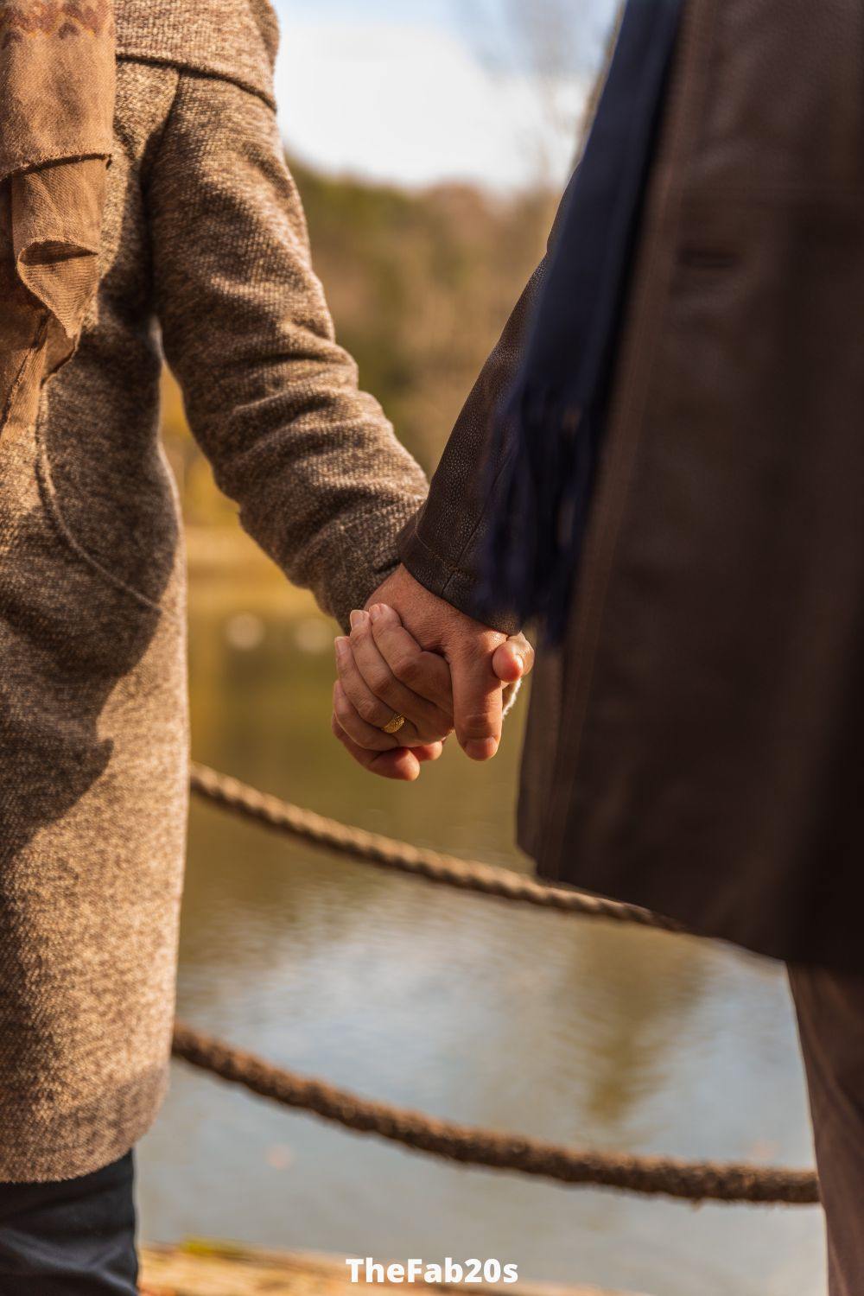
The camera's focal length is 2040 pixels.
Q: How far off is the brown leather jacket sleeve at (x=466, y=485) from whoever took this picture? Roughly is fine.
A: Roughly 127cm
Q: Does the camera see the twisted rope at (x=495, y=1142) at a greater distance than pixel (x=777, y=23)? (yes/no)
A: Yes
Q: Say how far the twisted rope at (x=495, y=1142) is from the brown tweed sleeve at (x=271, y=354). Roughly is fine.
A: Roughly 87cm
